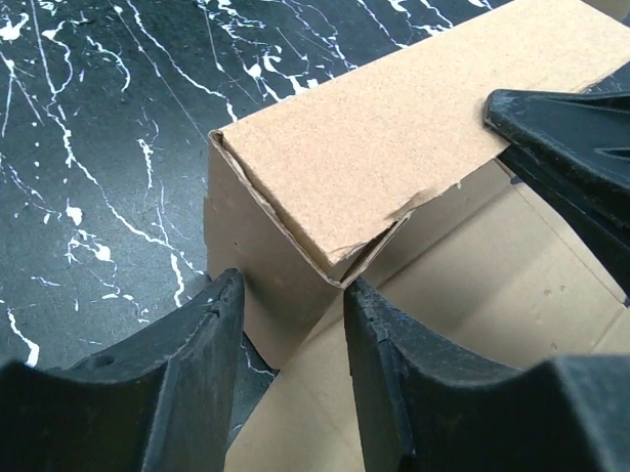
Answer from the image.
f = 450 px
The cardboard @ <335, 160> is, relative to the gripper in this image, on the right.
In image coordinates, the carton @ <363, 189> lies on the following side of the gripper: right.
